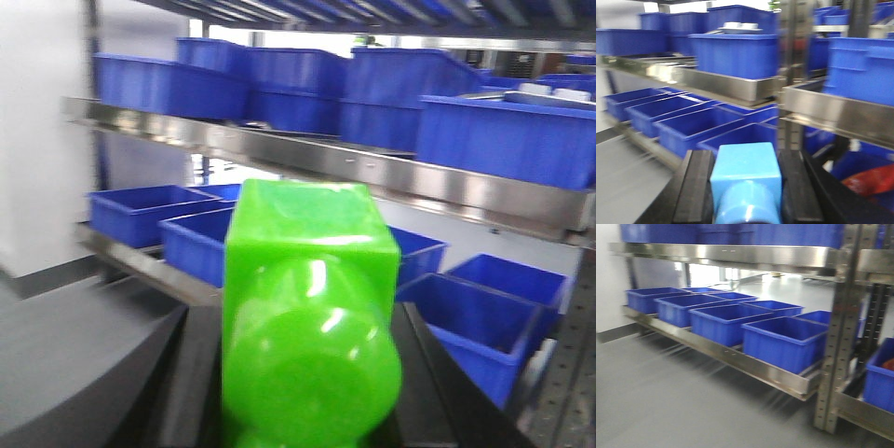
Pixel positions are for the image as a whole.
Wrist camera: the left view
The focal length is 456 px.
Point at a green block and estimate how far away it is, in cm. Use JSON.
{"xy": [307, 271], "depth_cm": 8.4}
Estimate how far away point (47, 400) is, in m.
1.51
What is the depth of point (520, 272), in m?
1.77
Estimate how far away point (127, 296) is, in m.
2.12
